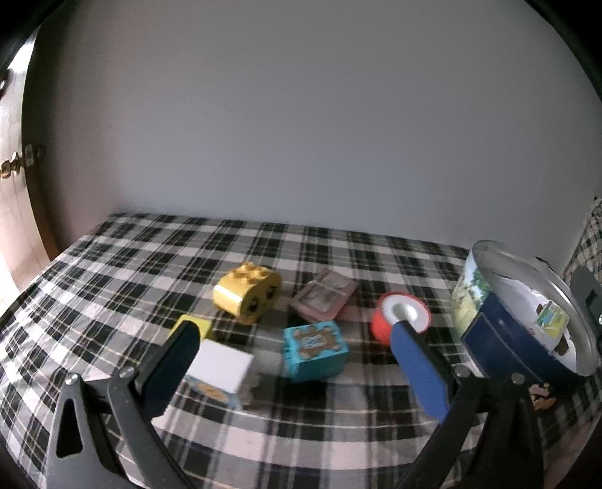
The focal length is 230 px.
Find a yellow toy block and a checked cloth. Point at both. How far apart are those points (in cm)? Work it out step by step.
Yellow toy block: pixel (247, 291), depth: about 18.2 cm
Checked cloth: pixel (105, 304), depth: about 19.2 cm
Gap across the image: about 17.8 cm
Depth gap = 19.2 - 18.2 = 1.0 cm
Straight-line distance = sqrt(gap across the image^2 + depth gap^2) = sqrt(17.8^2 + 1.0^2) = 17.8 cm
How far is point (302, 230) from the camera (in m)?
0.371
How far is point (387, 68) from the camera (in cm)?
23.3
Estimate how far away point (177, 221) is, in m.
0.373
